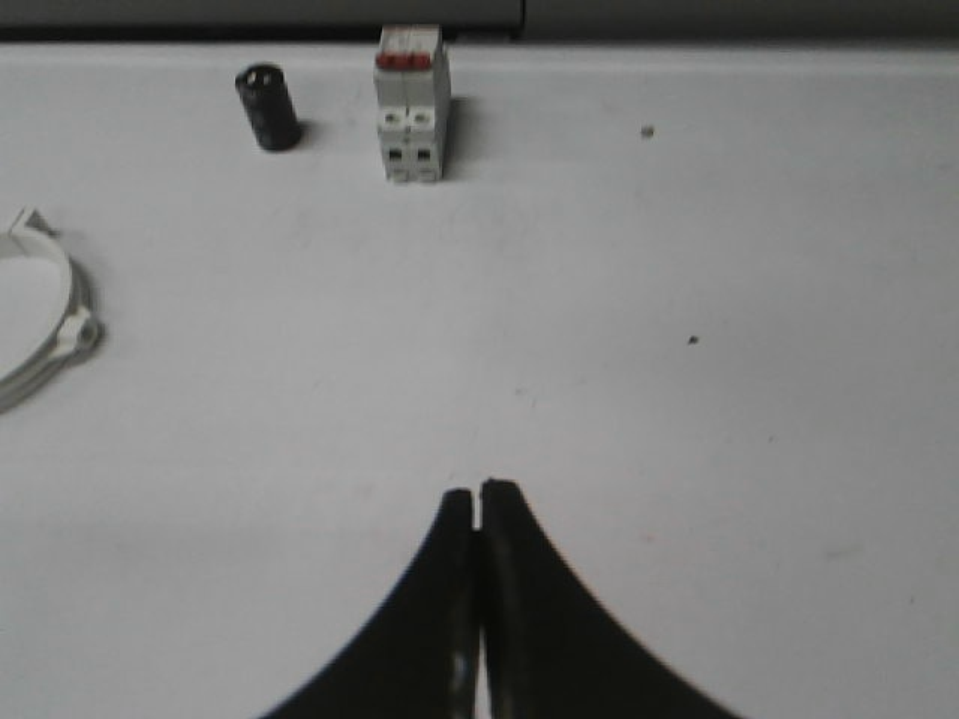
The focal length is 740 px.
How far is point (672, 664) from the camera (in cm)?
30.5
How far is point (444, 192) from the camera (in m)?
0.465
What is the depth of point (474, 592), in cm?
8.7
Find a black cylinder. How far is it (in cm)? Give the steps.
Position in the image: (261, 86)
Endpoints: (248, 114), (289, 100)
Apparent span = sqrt((289 - 248)^2 + (114 - 100)^2) = 43 px
Real span: about 2.7 cm
Depth = focal length * real span / apparent span = 740 * 2.7 / 43 = 46.5 cm
